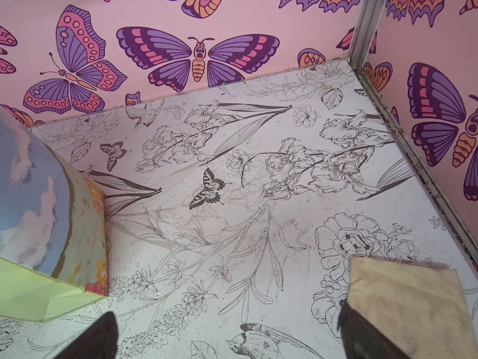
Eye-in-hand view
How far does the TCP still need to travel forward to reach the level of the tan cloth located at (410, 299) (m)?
0.144
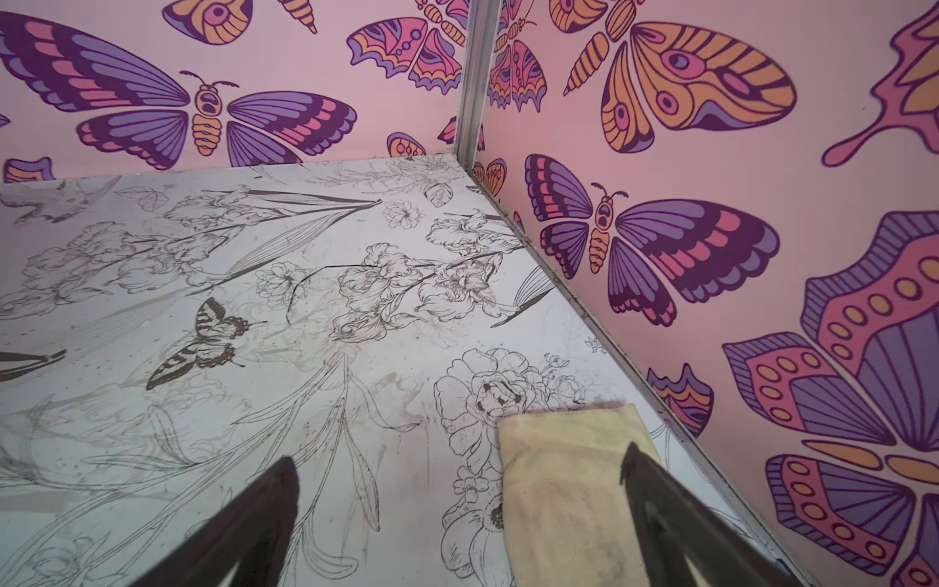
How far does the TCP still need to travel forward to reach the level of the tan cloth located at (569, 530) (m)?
0.072
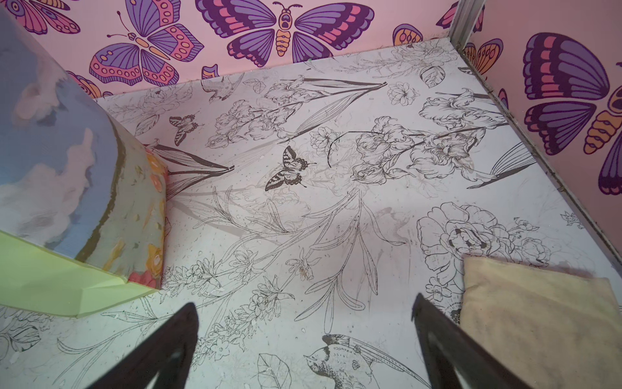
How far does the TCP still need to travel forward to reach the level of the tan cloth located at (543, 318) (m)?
0.080
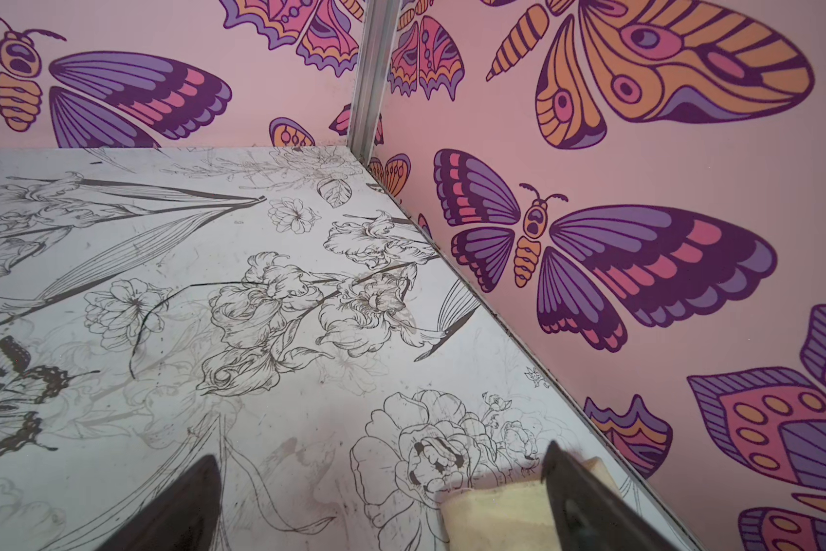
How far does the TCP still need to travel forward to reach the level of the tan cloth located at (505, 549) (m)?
0.043
